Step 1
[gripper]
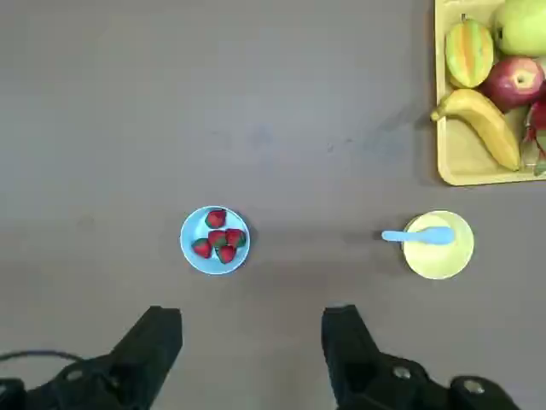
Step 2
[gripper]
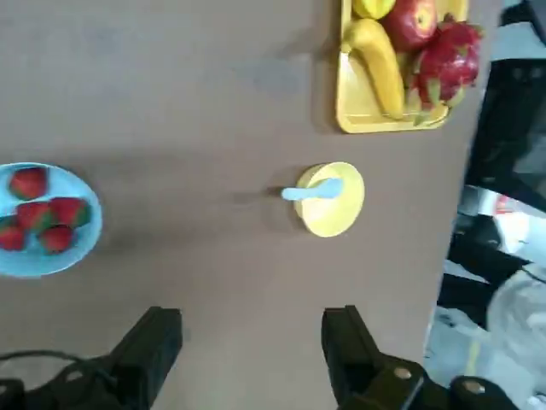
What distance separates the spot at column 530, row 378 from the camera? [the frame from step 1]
roughly 63.4 cm

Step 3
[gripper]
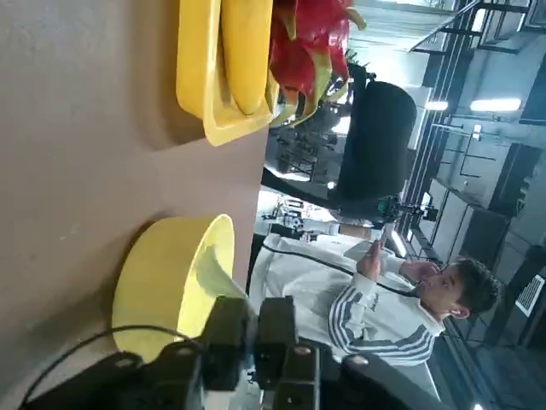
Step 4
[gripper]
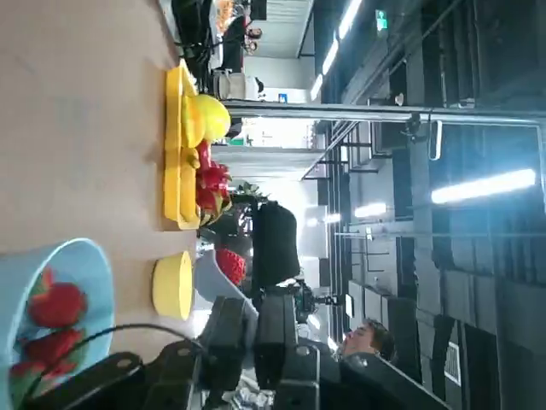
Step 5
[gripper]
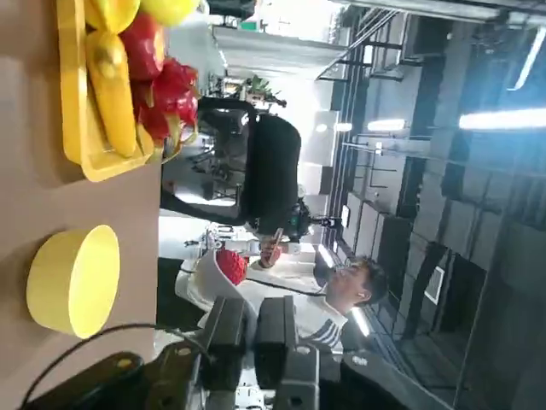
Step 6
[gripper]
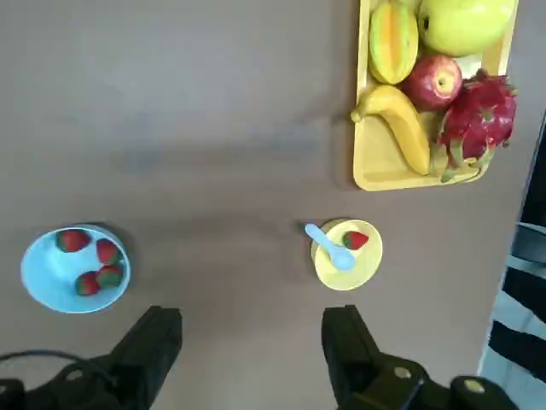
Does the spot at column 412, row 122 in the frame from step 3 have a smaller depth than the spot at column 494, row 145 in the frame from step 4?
yep

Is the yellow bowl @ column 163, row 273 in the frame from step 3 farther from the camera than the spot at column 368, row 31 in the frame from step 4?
nope

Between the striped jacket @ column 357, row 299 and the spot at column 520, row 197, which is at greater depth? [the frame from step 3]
the spot at column 520, row 197

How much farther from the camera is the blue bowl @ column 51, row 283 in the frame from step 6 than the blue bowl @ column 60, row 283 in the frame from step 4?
18.8 cm

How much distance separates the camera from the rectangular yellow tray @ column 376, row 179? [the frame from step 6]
roughly 52.7 cm

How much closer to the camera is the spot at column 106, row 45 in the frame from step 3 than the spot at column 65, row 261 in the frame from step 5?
15.1 cm

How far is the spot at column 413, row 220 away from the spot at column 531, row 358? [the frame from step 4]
roughly 210.2 cm

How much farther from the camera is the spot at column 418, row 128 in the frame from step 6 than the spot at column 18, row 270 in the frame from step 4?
32.0 cm

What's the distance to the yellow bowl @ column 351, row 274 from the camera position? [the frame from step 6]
roughly 55.0 cm

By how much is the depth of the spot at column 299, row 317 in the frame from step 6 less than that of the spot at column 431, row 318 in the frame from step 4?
379.7 cm

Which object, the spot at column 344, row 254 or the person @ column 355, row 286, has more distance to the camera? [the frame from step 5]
the spot at column 344, row 254

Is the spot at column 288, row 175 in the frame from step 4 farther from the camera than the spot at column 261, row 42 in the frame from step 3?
yep

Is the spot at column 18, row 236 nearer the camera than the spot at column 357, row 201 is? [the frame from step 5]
yep

